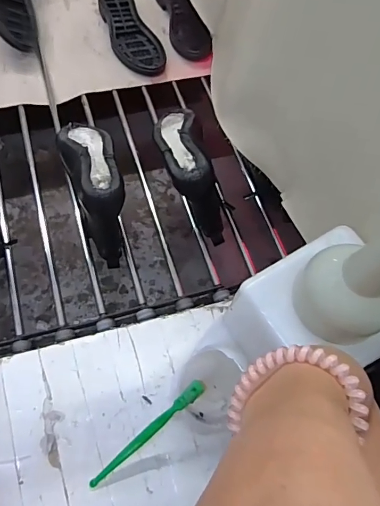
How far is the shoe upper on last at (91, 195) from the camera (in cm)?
62.8
